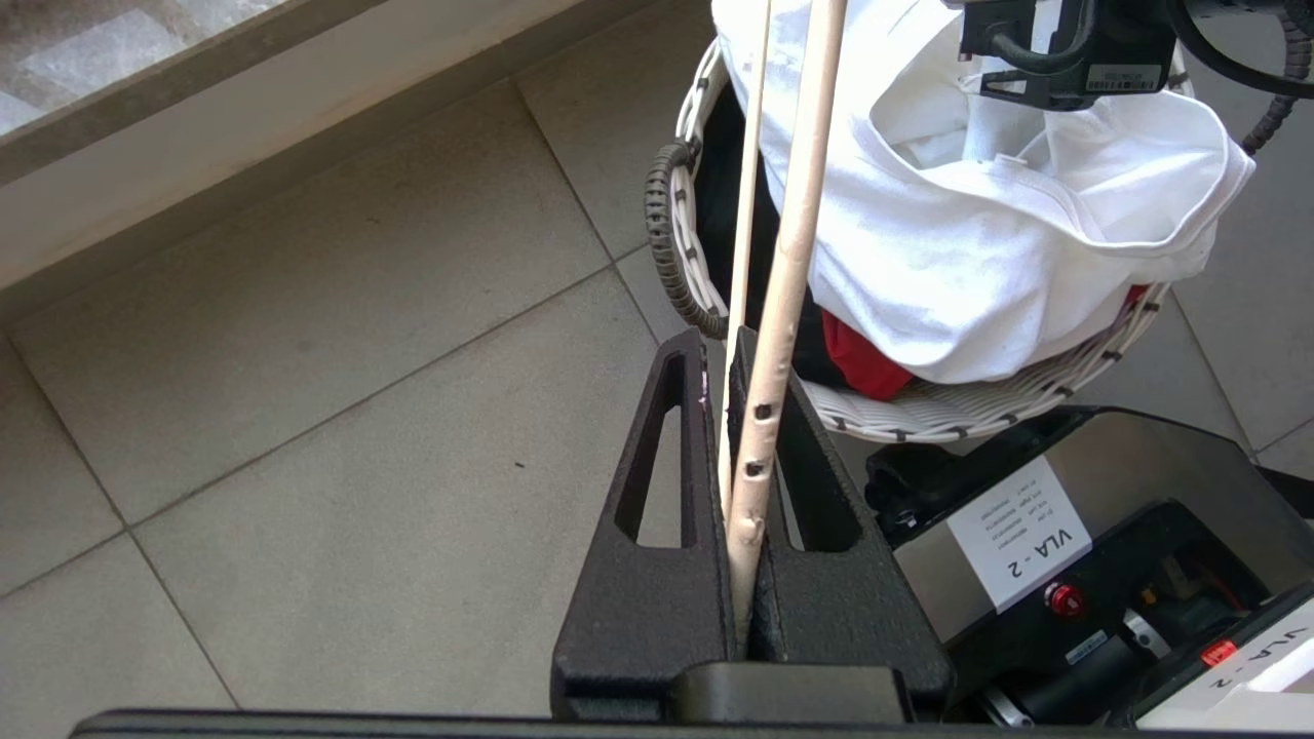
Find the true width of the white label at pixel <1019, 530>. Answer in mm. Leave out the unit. 104
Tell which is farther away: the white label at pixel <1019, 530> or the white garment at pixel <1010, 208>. white label
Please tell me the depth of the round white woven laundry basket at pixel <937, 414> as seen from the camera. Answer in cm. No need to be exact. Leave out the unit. 50
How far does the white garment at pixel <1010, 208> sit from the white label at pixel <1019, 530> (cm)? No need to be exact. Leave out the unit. 32
